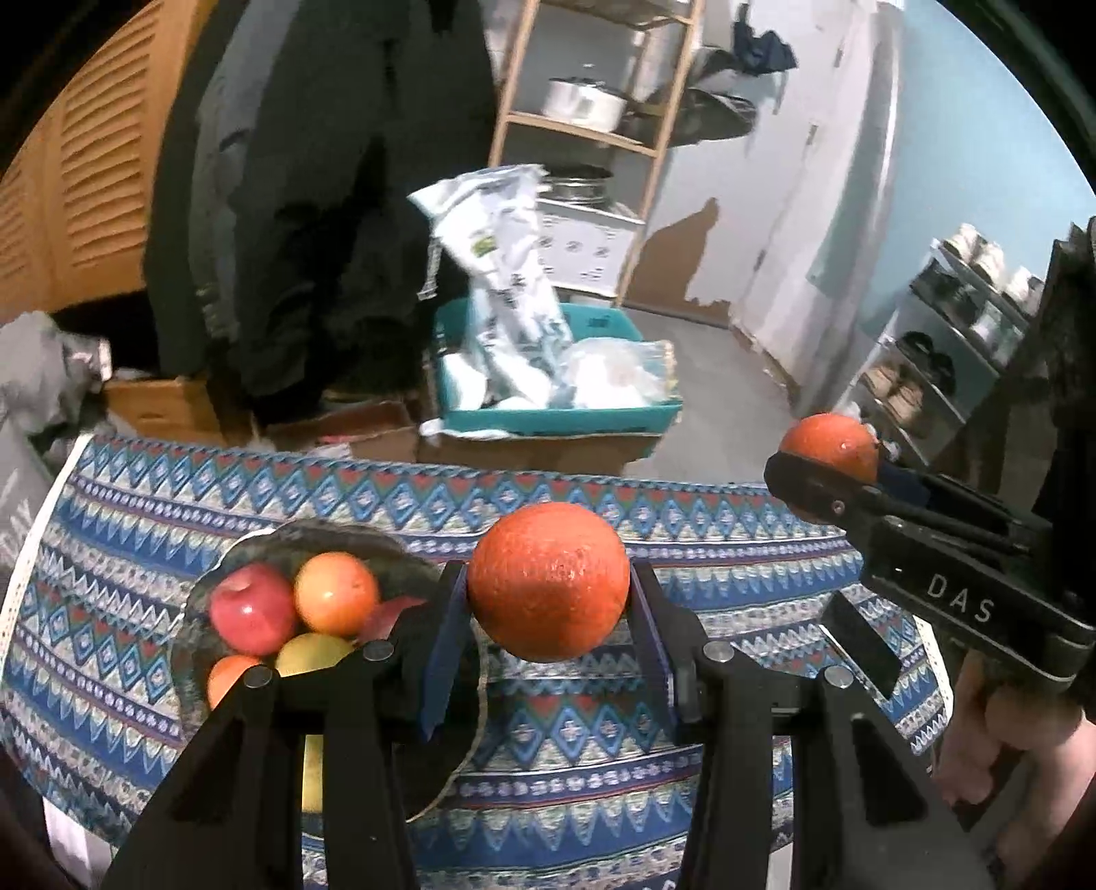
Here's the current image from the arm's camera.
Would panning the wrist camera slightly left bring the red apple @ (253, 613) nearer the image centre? Yes
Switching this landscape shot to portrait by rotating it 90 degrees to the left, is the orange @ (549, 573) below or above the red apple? Above
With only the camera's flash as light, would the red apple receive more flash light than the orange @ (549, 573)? No
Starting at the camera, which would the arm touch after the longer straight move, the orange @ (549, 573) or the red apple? The red apple
